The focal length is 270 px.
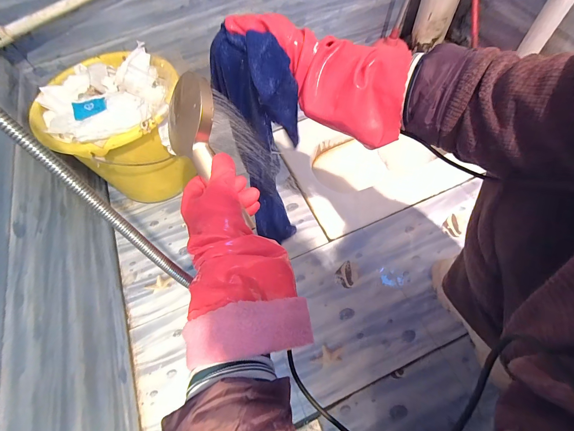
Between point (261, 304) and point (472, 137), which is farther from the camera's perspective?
point (472, 137)

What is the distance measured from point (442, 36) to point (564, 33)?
1.027ft

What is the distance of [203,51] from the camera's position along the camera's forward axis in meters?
0.768

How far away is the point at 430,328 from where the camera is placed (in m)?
0.572

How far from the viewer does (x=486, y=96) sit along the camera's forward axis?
26.3cm

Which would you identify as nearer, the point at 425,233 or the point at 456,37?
the point at 425,233

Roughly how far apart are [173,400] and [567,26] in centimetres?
124.5

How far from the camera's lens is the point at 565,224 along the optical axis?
255 mm

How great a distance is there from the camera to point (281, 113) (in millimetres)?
410

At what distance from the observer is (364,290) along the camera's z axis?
61.9cm

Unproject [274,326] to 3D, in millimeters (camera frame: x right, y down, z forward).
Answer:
(-11, 100, 244)

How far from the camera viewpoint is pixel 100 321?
54.1cm

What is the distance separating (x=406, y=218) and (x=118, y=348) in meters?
0.716

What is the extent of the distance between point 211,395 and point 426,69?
1.211 feet

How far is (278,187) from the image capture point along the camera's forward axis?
0.779m

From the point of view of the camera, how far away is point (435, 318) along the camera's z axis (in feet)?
1.904

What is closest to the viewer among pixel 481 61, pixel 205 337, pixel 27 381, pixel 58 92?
pixel 205 337

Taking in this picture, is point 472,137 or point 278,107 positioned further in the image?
point 278,107

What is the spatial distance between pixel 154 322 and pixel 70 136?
424 millimetres

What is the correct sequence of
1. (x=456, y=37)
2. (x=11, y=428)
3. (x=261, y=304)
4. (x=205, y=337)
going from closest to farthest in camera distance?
(x=205, y=337)
(x=261, y=304)
(x=11, y=428)
(x=456, y=37)

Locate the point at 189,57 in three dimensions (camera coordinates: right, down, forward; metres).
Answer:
(-0.274, -0.447, 0.768)

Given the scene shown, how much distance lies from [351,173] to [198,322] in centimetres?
69.6

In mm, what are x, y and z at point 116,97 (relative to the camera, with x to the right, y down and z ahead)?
(-353, -243, 563)
